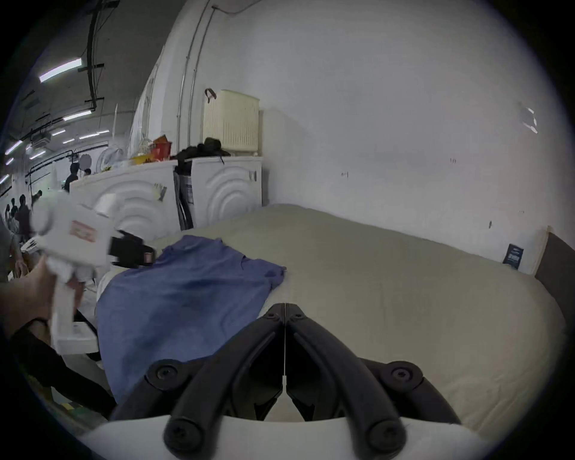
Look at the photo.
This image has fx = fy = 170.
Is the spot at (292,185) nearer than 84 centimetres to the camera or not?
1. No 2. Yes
1
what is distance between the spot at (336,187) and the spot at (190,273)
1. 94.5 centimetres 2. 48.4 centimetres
1
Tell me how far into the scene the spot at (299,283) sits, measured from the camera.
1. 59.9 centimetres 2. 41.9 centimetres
2
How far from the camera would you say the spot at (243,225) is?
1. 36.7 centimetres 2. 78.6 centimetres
2
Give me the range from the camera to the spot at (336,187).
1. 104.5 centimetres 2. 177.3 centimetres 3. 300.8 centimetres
1
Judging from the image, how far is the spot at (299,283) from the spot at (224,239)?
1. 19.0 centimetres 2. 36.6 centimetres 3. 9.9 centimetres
2
